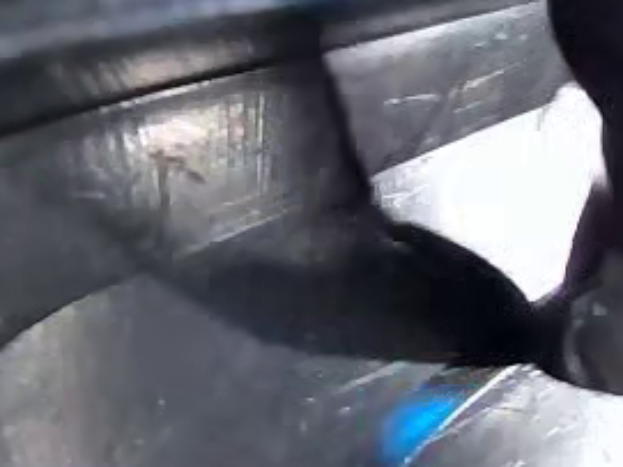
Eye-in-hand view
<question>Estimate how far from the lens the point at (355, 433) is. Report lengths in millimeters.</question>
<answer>120</answer>
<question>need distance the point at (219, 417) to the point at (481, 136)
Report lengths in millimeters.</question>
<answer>61</answer>
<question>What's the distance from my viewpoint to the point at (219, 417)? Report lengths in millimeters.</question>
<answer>116</answer>
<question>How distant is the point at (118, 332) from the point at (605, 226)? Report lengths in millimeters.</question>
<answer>75</answer>
